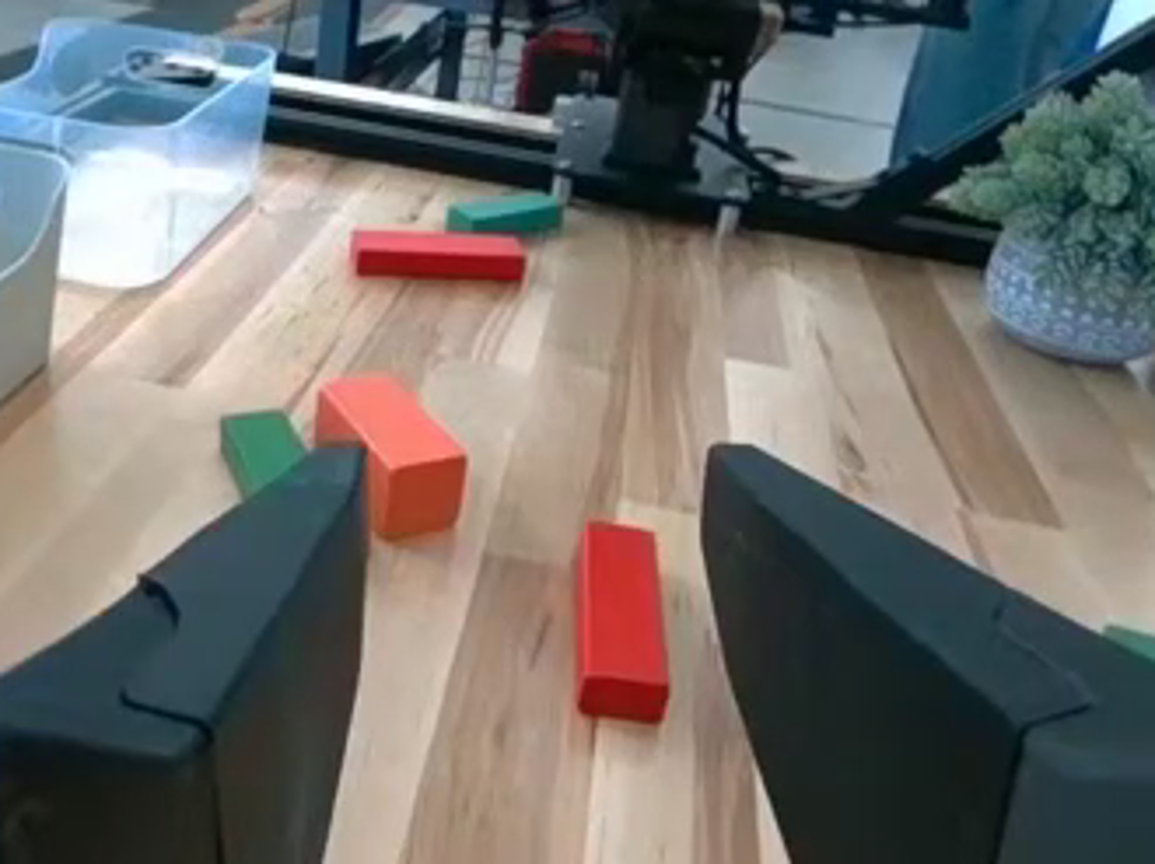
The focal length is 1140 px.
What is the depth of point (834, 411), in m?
0.51
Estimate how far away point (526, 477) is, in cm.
42.7
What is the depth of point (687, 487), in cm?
43.3
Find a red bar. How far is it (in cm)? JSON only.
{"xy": [621, 617], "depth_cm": 33.7}
